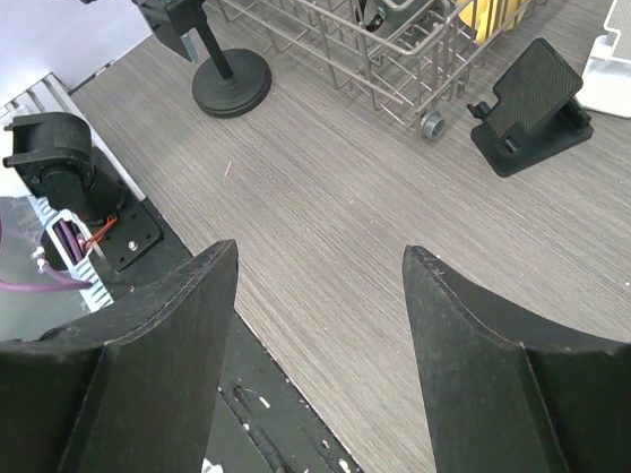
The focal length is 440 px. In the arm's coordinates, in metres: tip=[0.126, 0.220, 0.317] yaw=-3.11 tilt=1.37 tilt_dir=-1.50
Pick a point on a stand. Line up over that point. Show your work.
Stand: at (536, 121)
Where the gripper would land: (394, 373)
Gap right in the image ≈ 0.155 m
Gap up in the image ≈ 0.207 m
Image right, in the arm's axes = (cos(yaw), sin(yaw)) = (cos(-3.11), sin(-3.11)) = (-1.000, -0.032)
Image up, in the arm's axes = (-sin(yaw), cos(yaw)) = (0.032, -1.000)
Move = gap right × image right + gap up × image up = 0.155 × (-1.000, -0.032) + 0.207 × (0.032, -1.000) = (-0.148, -0.212) m
Target = tip + move = (0.126, 0.220) + (-0.148, -0.212) = (-0.022, 0.008) m
Length of the move = √((-0.148)² + (-0.212)²) = 0.259 m
Lined up already (within 0.02 m)? 0.259 ≥ 0.02, so no
